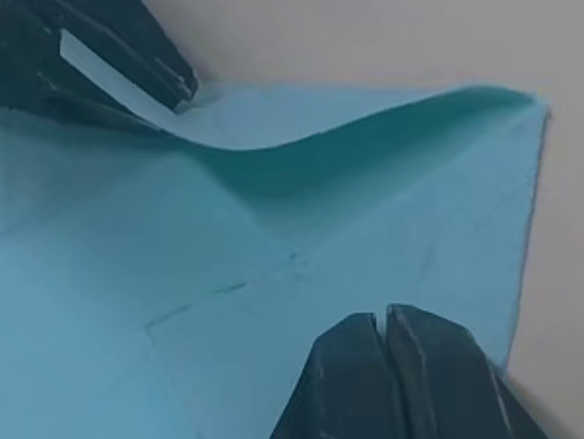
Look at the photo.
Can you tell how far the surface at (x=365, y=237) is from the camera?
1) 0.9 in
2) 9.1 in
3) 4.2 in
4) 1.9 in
3
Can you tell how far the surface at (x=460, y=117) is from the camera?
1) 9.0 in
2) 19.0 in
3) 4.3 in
3
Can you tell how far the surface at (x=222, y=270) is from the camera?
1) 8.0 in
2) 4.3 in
2
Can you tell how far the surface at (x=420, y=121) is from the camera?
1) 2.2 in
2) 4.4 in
2
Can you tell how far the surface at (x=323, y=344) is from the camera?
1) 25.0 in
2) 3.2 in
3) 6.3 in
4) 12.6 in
2
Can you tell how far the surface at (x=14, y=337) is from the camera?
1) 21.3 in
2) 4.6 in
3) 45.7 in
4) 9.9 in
2
